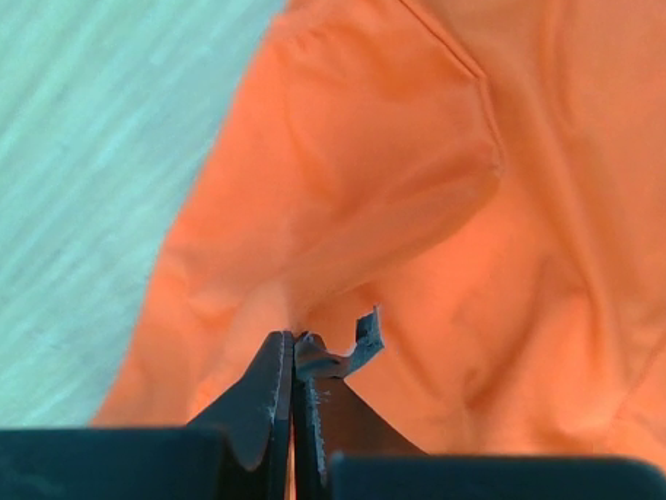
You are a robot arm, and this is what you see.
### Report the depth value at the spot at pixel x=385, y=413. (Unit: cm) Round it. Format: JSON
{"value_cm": 33}

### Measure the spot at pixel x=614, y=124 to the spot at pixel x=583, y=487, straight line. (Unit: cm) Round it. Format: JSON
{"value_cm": 26}

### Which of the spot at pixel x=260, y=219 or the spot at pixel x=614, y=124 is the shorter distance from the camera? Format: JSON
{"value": "spot at pixel x=614, y=124"}

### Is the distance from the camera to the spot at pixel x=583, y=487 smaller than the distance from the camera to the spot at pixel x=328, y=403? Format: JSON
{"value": true}

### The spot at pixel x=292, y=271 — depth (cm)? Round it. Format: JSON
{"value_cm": 32}

